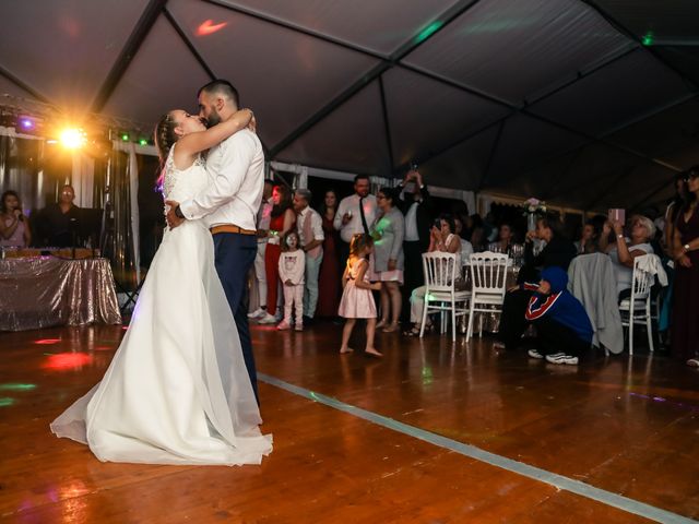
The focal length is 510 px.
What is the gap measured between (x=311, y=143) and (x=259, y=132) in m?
0.87

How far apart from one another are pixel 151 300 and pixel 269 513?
39.8 inches

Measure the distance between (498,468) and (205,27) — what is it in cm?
535

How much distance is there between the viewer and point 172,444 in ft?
6.34

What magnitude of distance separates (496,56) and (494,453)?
6134 millimetres

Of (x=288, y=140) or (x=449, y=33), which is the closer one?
(x=449, y=33)

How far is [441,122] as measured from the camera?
8180 millimetres

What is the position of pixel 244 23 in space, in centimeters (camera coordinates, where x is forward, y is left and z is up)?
(557, 116, 262)

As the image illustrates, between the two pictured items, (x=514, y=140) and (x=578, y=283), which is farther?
(x=514, y=140)

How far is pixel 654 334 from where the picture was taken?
559cm

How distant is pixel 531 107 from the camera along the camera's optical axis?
8398 mm

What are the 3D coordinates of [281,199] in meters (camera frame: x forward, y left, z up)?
(6.04, 0.81, 0.75)

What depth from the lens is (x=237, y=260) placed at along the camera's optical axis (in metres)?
2.41

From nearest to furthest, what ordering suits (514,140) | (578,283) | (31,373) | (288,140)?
(31,373), (578,283), (288,140), (514,140)

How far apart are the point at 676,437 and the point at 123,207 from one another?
6587mm

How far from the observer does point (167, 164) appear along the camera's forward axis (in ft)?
7.34

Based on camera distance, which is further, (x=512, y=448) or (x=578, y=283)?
(x=578, y=283)

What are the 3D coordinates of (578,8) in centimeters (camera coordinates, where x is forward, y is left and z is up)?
(627, -282, 313)

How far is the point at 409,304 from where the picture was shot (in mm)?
6406

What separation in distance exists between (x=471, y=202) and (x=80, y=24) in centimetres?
789

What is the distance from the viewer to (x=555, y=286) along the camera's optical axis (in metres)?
4.21

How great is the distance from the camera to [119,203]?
682 cm

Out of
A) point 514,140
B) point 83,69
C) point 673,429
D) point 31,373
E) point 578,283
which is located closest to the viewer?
point 673,429
